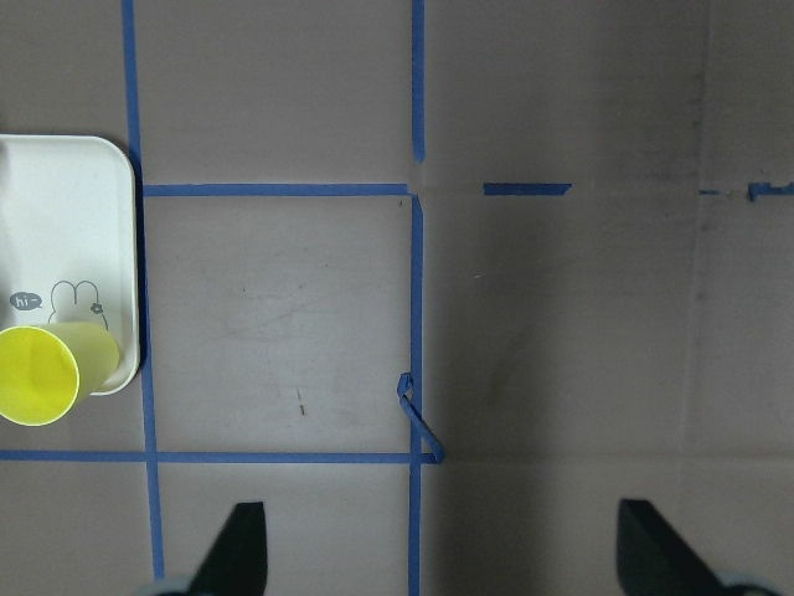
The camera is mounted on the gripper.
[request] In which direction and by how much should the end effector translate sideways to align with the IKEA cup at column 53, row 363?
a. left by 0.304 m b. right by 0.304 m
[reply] a
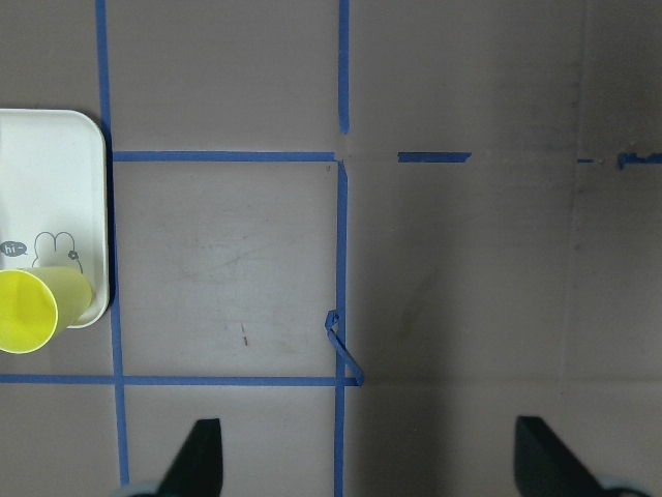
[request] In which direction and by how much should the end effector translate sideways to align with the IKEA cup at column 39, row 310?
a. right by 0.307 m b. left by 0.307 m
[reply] b
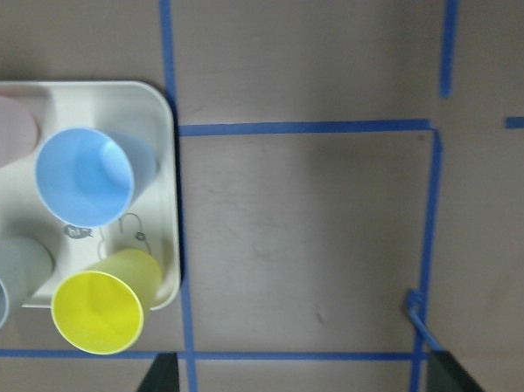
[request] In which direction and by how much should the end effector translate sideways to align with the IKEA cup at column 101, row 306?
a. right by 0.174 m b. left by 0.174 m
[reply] b
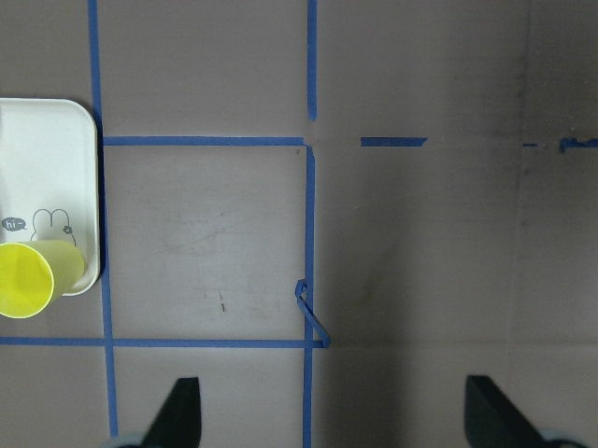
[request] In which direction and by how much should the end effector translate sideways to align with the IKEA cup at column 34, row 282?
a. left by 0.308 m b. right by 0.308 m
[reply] a
